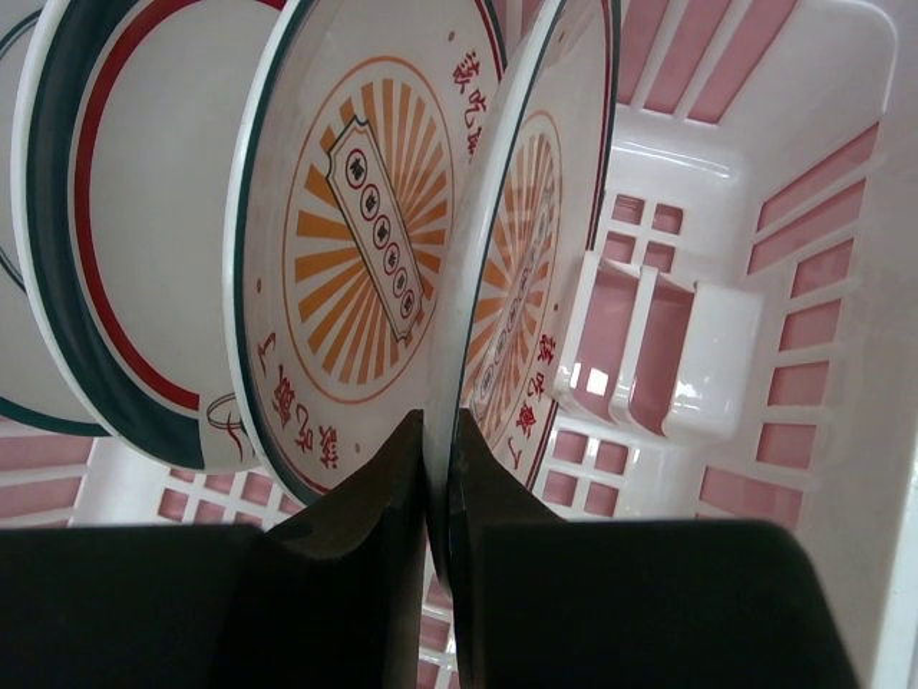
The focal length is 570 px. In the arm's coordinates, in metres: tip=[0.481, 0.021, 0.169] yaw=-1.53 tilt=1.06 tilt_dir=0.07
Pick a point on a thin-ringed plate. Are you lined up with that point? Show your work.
Thin-ringed plate: at (36, 398)
Where the gripper would land if it went straight down: (442, 421)
Error right in the picture ≈ -0.125 m
Error up in the picture ≈ 0.009 m
Picture right, in the arm's axes = (cos(yaw), sin(yaw)) = (cos(-1.53), sin(-1.53)) = (0.041, -0.999)
Picture up, in the arm's axes = (-sin(yaw), cos(yaw)) = (0.999, 0.041)
Move = error right × picture right + error up × picture up = -0.125 × (0.041, -0.999) + 0.009 × (0.999, 0.041) = (0.004, 0.125) m
New position = tip + move = (0.481, 0.021) + (0.004, 0.125) = (0.485, 0.146) m
Distance to move = √(0.004² + 0.125²) = 0.125 m
Lined up (within 0.02 m)? 0.125 ≥ 0.02, so no
